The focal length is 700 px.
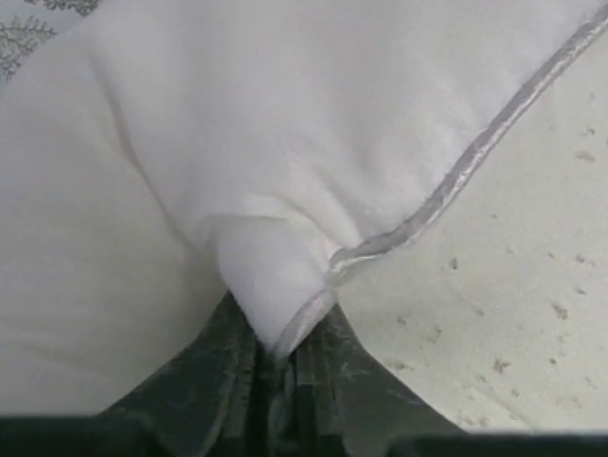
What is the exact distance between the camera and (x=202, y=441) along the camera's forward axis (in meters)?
0.070

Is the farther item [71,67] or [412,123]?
[71,67]

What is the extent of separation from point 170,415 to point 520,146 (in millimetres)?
86

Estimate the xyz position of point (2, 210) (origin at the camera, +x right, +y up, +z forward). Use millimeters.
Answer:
(-67, 4, 152)

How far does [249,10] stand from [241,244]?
4.7 cm

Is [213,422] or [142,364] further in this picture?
[142,364]

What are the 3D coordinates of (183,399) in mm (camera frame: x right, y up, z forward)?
(-15, -21, 86)

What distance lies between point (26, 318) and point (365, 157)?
0.260 ft

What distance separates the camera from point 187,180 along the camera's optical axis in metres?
0.131

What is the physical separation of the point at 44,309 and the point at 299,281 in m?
0.062

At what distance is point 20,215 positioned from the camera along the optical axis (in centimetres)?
15.0

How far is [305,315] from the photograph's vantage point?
4.56 inches

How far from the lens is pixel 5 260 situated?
14.9cm

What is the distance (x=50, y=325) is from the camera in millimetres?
144

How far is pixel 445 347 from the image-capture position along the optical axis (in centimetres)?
14.1

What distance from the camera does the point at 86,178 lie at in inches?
5.63

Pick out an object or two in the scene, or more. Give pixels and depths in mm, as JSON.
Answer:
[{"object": "pillow", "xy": [384, 36], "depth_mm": 129}]

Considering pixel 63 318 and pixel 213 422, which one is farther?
pixel 63 318
